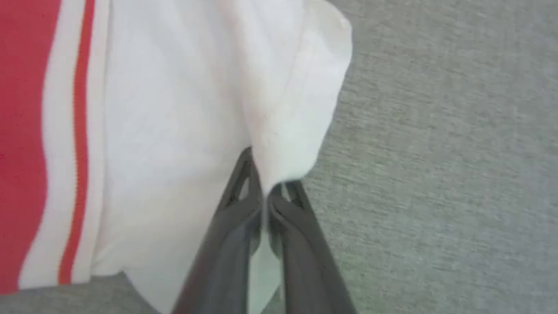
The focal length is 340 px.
The depth of point (516,299) is 12 centimetres.
Point (418,306) is at a depth of 11 centimetres.
Seen from the camera, point (56,73) lies at a depth of 10 centimetres.
Point (5,158) has a depth from the camera of 9 centimetres.
